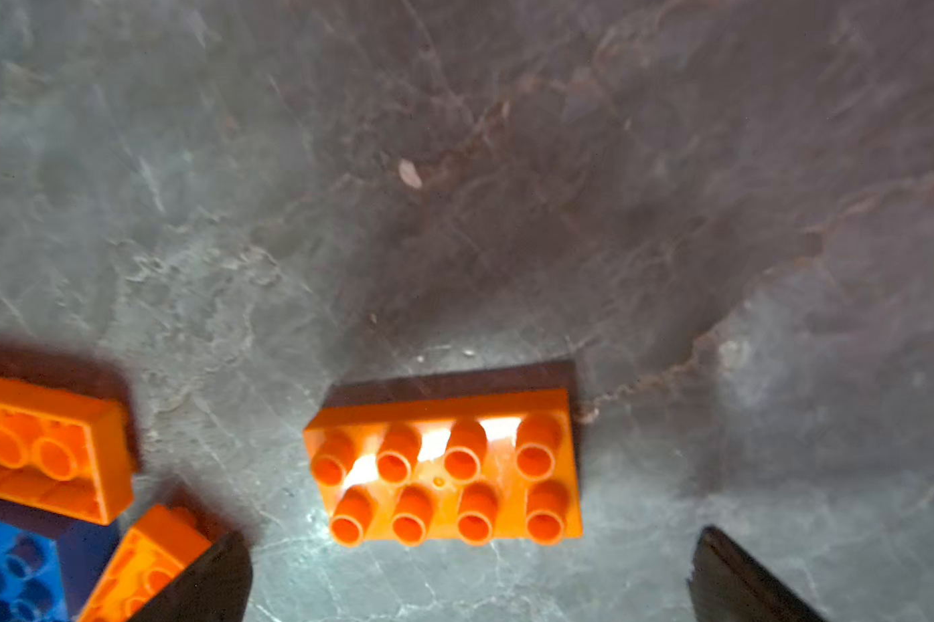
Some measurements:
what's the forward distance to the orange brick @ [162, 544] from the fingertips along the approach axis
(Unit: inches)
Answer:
0.9 inches from the fingertips.
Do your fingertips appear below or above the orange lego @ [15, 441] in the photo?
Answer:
In the photo, the fingertips are below the orange lego @ [15, 441].
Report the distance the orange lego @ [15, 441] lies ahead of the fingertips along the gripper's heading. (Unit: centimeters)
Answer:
That'd be 3.6 centimeters.
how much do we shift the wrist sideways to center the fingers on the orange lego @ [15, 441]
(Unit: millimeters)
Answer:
Should be 125 millimeters left.
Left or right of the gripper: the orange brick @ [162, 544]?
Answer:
From what I can see, left.
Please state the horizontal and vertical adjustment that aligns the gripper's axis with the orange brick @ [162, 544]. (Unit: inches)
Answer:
It's 3.3 inches left and 1.0 inches down.
